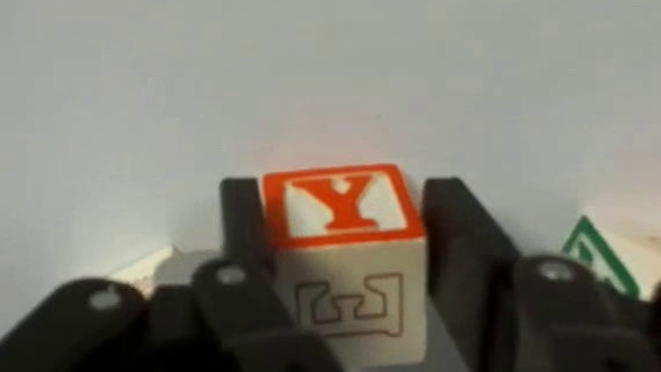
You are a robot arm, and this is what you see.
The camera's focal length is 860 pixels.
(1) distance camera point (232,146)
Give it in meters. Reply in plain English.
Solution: About 0.181 metres.
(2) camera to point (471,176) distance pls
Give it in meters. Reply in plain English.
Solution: 0.190 metres or so.
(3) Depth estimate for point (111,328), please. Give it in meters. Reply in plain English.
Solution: It's roughly 0.111 metres from the lens.
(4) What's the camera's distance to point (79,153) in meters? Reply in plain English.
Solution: 0.178 metres or so.
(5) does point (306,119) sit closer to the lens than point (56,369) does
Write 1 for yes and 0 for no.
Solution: 0
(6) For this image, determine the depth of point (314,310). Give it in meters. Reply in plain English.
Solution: 0.168 metres or so.
